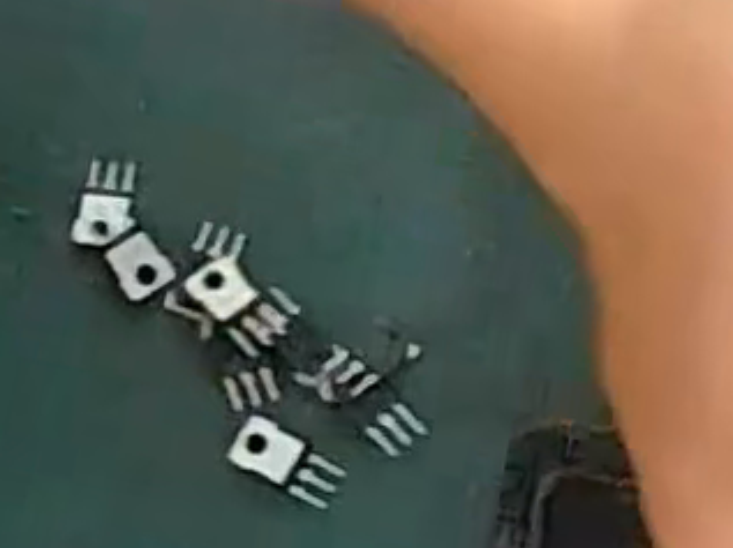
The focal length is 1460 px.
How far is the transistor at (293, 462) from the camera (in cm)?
40.9
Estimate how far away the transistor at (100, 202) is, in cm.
44.4
